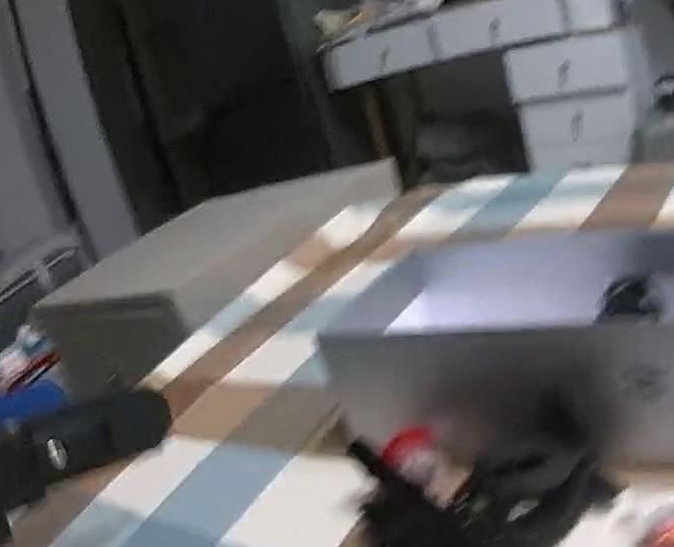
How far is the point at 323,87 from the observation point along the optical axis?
6.957ft

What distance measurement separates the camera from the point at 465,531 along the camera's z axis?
187mm

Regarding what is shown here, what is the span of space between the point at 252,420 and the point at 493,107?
2.02m

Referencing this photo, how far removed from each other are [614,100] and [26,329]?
156.3 cm

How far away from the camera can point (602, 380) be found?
0.20 m

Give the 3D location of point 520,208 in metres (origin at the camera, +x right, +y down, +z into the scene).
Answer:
(0.172, -0.064, 0.583)

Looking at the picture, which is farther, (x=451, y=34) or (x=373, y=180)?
(x=451, y=34)

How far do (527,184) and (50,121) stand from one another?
3058 mm

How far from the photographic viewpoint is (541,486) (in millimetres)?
180

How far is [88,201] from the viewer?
3.14 metres

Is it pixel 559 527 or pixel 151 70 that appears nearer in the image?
pixel 559 527

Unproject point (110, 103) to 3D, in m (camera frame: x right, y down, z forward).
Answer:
(-1.103, -0.814, 2.788)

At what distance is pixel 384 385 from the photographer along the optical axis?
262 millimetres

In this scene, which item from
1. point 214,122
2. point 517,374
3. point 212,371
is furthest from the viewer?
point 214,122

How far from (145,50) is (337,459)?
102.68 inches

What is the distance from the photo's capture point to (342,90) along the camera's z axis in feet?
6.92

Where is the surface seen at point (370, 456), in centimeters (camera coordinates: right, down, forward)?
(1.2, 7.1, 23.9)

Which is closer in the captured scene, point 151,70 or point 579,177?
point 579,177

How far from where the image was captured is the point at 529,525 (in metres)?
0.18

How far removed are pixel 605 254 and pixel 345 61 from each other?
6.060 feet

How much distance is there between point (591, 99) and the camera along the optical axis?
160.0 centimetres

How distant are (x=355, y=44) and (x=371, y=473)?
74.37 inches

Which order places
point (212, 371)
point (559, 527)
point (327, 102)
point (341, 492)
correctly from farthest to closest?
point (327, 102) > point (212, 371) > point (341, 492) > point (559, 527)
